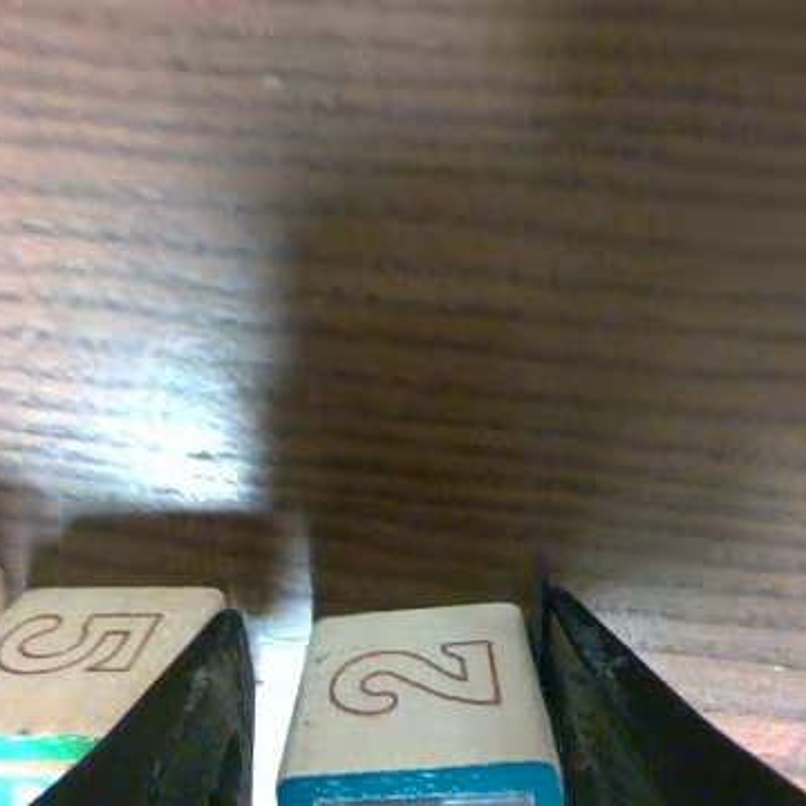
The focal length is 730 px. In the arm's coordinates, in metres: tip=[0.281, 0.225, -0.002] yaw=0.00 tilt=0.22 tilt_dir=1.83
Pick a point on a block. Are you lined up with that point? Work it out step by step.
Block: pixel (417, 719)
Where the gripper would land: (371, 666)
Error right in the picture ≈ 0.006 m
Error up in the picture ≈ 0.003 m
Picture right, in the arm's axes = (cos(yaw), sin(yaw)) = (cos(0.00), sin(0.00)) = (1.000, 0.000)
Picture up, in the arm's axes = (-sin(yaw), cos(yaw)) = (0.000, 1.000)
Move = error right * picture right + error up * picture up = 0.006 * (1.000, 0.000) + 0.003 * (0.000, 1.000) = (0.006, 0.003) m
New position = tip + move = (0.281, 0.225) + (0.006, 0.003) = (0.287, 0.228) m
Distance to move = sqrt(0.006^2 + 0.003^2) = 0.007 m
Lined up (within 0.02 m)? 0.007 < 0.02, so yes
